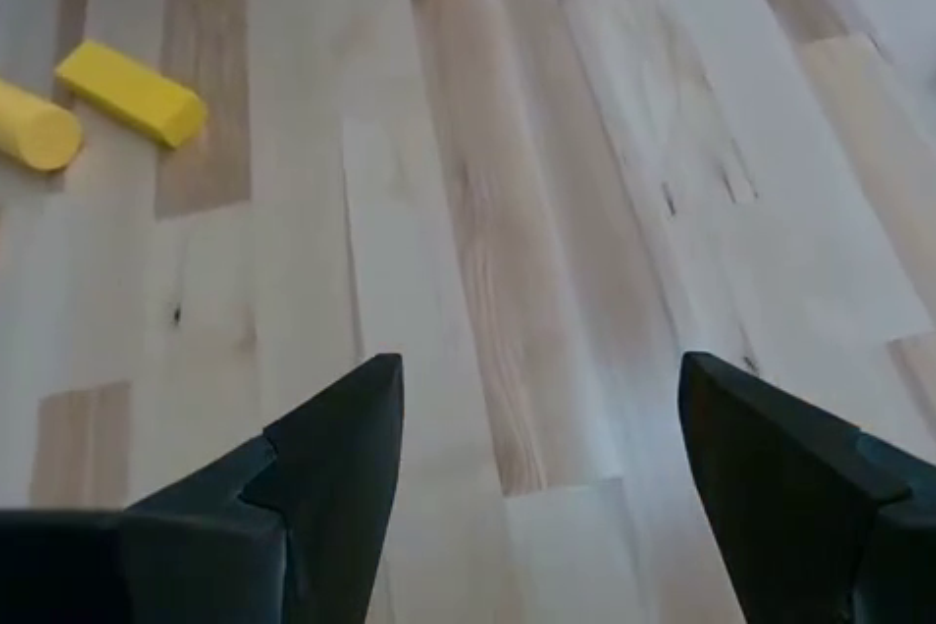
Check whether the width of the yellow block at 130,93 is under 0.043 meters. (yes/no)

Yes.

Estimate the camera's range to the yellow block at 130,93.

11.8 inches.

